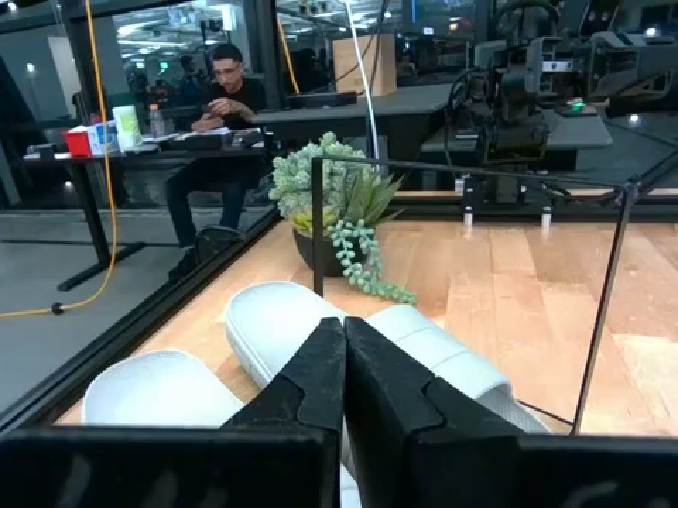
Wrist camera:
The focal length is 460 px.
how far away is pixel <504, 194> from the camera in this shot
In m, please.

Around 0.740 m.

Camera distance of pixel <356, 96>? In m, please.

Around 1.237 m.

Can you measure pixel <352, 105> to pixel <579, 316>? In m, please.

Around 0.876 m.

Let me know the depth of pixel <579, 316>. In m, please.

Around 0.465 m.

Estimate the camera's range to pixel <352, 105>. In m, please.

Around 1.191 m.

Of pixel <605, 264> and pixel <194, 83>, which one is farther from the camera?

Pixel <194, 83>.

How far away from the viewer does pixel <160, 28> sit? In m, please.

Around 3.238 m.

